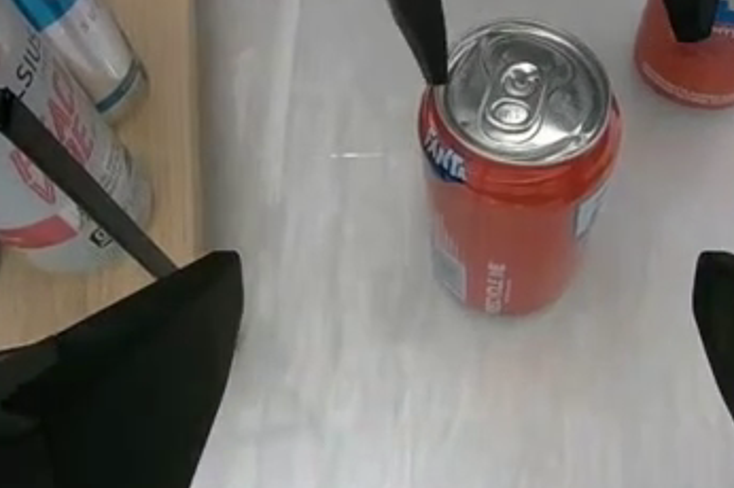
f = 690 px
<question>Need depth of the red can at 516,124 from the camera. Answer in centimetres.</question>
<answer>From where the picture was taken, the red can at 516,124 is about 20.1 cm away.</answer>
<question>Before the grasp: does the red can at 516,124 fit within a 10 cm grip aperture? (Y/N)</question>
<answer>Y</answer>
